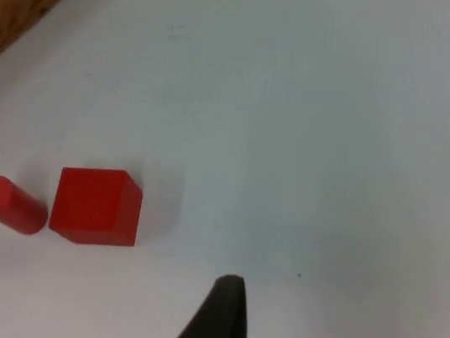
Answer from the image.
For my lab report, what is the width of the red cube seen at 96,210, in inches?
2.5in
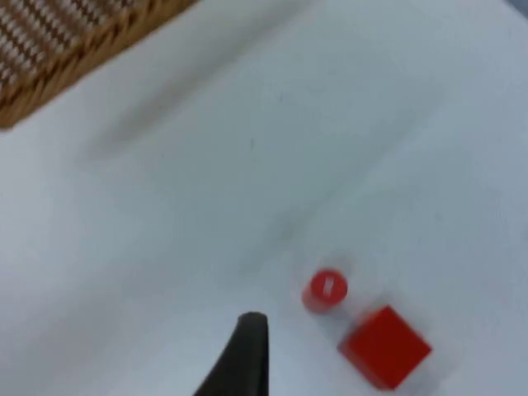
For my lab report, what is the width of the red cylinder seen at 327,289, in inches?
1.1in
